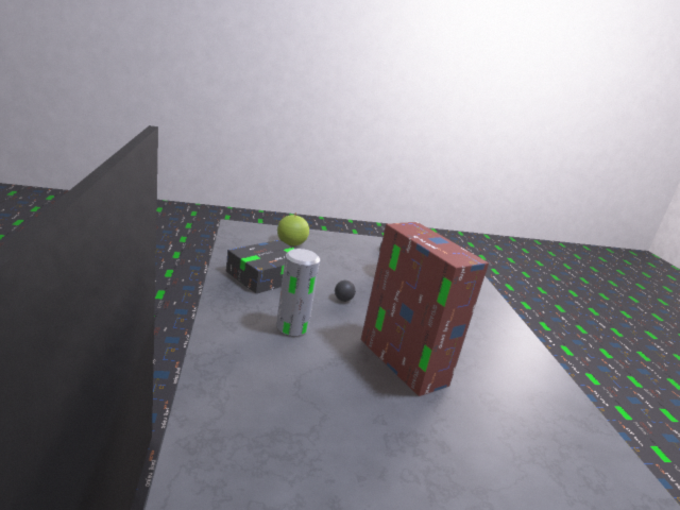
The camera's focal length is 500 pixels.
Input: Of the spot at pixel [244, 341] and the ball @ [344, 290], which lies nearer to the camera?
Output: the spot at pixel [244, 341]
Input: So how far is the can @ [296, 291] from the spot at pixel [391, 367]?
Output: 0.184 m
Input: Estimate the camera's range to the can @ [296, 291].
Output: 0.756 m
